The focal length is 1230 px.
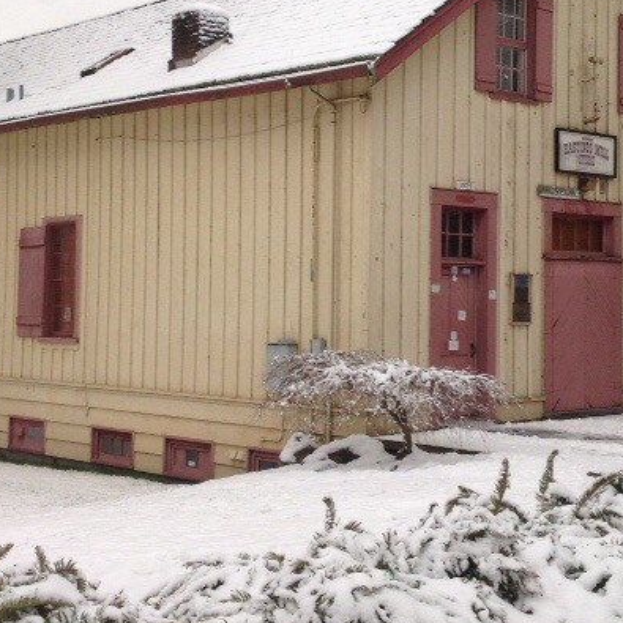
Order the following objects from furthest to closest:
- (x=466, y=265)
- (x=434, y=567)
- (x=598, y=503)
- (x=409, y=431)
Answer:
(x=466, y=265) → (x=409, y=431) → (x=598, y=503) → (x=434, y=567)

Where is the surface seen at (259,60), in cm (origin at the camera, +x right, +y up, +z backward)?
(-57, 277, -1353)

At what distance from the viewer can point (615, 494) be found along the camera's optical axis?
6.10m

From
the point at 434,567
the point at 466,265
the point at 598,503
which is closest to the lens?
the point at 434,567

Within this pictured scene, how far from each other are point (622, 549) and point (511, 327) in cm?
918

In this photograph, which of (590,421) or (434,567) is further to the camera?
(590,421)

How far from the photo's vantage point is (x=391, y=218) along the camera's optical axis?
42.0 feet

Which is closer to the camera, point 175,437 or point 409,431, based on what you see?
point 409,431

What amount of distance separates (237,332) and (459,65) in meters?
3.89

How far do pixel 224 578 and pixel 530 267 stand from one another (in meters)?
10.4

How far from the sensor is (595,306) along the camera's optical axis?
49.9 ft

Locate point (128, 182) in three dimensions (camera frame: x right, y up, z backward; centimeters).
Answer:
(-233, 165, -1570)

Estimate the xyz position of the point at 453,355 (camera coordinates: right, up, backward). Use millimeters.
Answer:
(1557, -483, -13546)

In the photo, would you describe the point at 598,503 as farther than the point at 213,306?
No

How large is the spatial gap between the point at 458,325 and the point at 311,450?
2.34m

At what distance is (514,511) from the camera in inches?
214

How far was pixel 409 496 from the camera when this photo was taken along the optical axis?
372 inches

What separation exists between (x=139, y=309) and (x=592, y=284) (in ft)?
18.5

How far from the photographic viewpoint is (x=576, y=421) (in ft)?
46.3

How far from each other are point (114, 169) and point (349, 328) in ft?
16.0

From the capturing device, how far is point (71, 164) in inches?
658

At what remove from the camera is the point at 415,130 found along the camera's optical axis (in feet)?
42.9

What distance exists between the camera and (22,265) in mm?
17389
